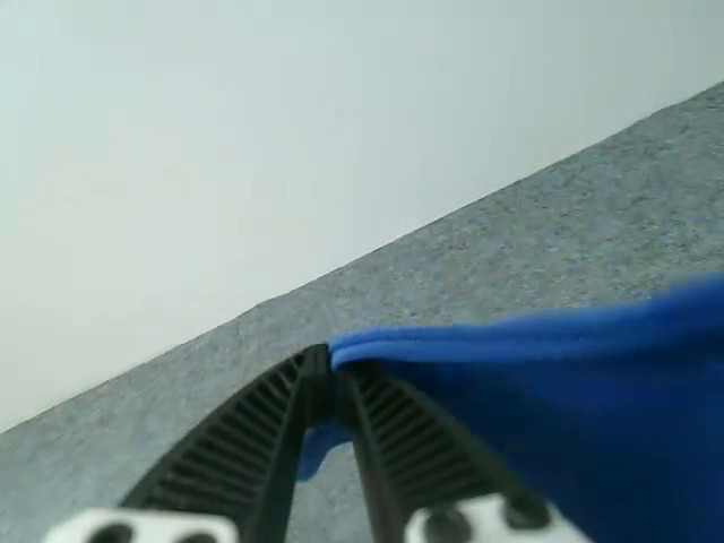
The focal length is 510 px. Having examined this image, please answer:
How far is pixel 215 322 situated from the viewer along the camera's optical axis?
21.34 inches

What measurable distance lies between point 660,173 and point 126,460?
52.9cm

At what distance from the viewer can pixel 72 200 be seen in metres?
0.44

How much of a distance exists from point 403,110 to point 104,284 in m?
0.33

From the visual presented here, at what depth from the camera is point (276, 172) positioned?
466mm

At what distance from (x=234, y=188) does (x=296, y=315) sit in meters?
0.14

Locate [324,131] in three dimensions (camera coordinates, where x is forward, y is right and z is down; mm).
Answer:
(454, -32, -126)

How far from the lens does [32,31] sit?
1.208ft

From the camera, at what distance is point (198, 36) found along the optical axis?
15.49 inches

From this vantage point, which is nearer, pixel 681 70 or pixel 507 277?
pixel 507 277

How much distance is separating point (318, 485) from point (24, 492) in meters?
0.32

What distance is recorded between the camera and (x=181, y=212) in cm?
46.7

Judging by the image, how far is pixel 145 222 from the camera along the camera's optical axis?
0.47m

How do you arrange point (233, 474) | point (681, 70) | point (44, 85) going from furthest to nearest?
point (681, 70) > point (44, 85) > point (233, 474)

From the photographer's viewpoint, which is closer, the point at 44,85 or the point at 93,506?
the point at 44,85

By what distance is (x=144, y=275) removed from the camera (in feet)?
1.62

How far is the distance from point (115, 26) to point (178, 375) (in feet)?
1.04

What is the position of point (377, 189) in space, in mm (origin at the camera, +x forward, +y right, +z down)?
(496, 17, -81)

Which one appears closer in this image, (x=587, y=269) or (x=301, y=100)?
(x=587, y=269)

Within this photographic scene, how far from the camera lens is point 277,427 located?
0.10 metres

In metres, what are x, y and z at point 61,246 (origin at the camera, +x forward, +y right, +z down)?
(0.461, -0.268, -0.024)

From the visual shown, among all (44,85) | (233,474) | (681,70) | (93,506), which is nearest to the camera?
(233,474)

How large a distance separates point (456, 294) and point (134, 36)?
1.061 ft
